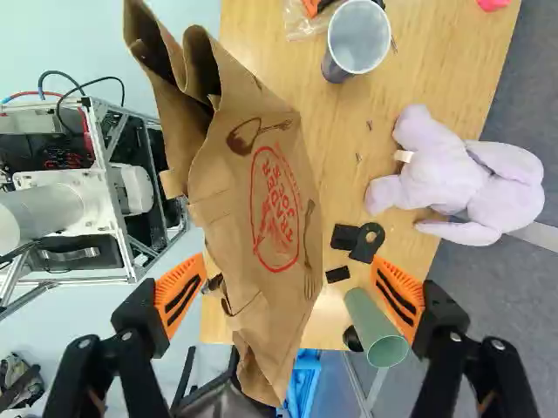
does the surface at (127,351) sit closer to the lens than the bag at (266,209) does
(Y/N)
Y
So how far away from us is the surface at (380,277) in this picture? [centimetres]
16.4 cm
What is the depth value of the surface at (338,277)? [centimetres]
54.4 cm
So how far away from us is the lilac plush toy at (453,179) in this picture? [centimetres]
36.9 cm
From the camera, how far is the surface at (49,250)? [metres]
0.641 m
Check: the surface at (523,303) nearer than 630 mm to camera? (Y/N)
Y
